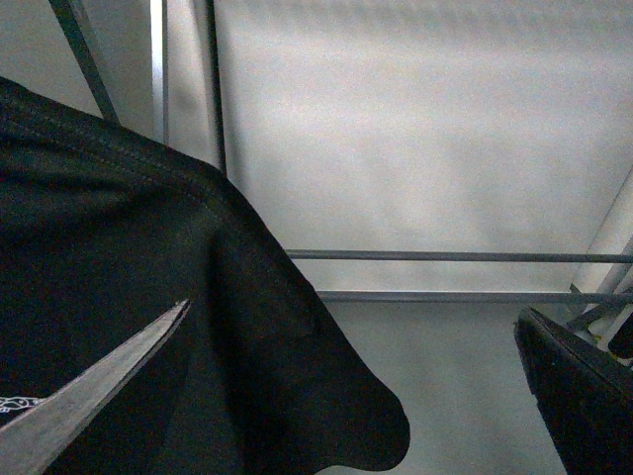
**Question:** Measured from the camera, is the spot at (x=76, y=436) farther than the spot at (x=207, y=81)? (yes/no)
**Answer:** No.

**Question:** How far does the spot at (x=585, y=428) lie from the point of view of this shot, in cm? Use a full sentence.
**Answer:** The camera is separated from the spot at (x=585, y=428) by 7.6 centimetres.

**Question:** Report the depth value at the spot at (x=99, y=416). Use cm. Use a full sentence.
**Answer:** The spot at (x=99, y=416) has a depth from the camera of 6.2 centimetres.

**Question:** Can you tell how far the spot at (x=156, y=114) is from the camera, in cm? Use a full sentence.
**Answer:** From where the picture was taken, the spot at (x=156, y=114) is about 88.7 centimetres away.

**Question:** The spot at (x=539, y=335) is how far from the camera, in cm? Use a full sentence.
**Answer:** The spot at (x=539, y=335) is at a depth of 8.9 centimetres.

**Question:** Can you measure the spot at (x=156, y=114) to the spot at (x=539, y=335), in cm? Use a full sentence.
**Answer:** The segment joining the spot at (x=156, y=114) and the spot at (x=539, y=335) has a length of 95.0 centimetres.

